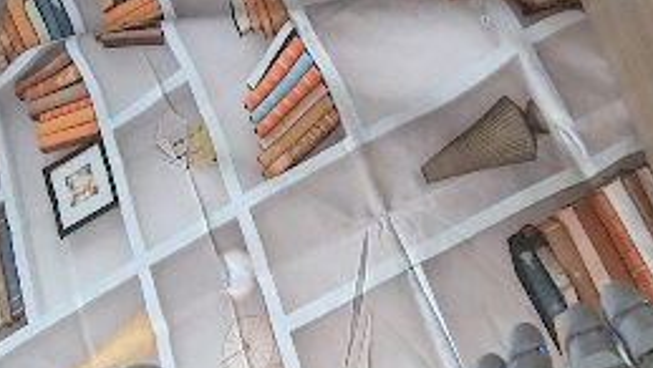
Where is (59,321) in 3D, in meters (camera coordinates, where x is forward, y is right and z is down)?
(0.752, -0.316, 0.161)

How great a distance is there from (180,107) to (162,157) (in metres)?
0.06

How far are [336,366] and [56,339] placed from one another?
14.82 inches

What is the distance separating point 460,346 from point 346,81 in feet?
1.06

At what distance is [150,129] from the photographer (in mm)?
802

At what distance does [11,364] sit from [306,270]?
1.332ft

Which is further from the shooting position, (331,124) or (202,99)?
(202,99)

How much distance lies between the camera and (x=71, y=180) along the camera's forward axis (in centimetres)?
83.1

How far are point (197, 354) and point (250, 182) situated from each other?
18.9cm

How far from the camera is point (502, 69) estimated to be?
1.999ft

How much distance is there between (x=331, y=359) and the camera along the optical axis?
56.5 cm

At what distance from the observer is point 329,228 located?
62.7cm

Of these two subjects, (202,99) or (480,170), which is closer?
(480,170)

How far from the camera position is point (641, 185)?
0.50 metres

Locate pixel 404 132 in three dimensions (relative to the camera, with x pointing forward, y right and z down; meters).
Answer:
(0.636, 0.090, -0.050)

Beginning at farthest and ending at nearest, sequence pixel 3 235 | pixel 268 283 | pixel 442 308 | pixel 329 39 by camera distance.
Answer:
pixel 3 235 > pixel 329 39 > pixel 268 283 > pixel 442 308

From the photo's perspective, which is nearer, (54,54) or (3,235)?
(3,235)

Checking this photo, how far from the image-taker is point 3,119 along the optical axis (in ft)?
3.08

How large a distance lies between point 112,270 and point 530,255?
0.50 metres

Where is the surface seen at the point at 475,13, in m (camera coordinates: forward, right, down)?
(0.640, 0.169, -0.170)

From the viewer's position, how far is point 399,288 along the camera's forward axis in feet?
1.84

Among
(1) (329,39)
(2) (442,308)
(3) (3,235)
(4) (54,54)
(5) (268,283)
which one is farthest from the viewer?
(4) (54,54)

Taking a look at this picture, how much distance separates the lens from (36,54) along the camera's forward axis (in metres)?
0.96
